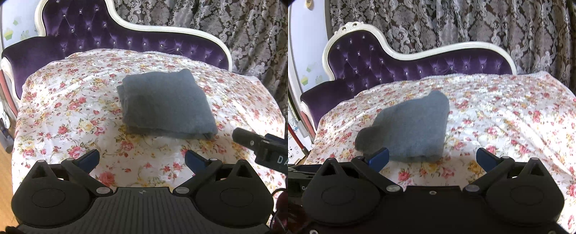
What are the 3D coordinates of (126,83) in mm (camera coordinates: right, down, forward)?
(-42, -96, 338)

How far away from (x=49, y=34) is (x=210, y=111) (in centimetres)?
84.5

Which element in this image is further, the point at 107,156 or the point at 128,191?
the point at 107,156

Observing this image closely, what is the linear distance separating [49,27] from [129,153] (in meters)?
0.796

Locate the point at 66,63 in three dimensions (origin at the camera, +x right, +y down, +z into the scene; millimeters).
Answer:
(-345, -258, 504)

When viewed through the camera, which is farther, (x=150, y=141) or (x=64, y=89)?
(x=64, y=89)

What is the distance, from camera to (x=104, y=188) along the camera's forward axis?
61 mm

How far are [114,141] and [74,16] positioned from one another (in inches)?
30.20

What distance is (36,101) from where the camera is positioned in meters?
0.347

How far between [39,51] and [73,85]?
1.206 ft

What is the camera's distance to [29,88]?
36.9 cm

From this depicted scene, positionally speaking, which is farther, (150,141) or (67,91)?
(67,91)

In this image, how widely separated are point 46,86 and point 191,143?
18.75 inches

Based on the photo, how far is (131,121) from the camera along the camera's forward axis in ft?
0.805

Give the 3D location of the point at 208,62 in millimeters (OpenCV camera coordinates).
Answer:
(409, -358, 705)

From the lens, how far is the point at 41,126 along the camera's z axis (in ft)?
0.783

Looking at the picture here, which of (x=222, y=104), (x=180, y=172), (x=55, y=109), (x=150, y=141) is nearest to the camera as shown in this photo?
(x=180, y=172)

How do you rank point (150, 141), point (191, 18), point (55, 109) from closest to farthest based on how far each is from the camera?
1. point (150, 141)
2. point (55, 109)
3. point (191, 18)

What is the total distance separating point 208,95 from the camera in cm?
37.3

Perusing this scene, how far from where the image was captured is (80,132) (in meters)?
0.245

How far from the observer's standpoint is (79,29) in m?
0.586

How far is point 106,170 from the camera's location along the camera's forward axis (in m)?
0.195

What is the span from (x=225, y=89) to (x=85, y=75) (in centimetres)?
53.6
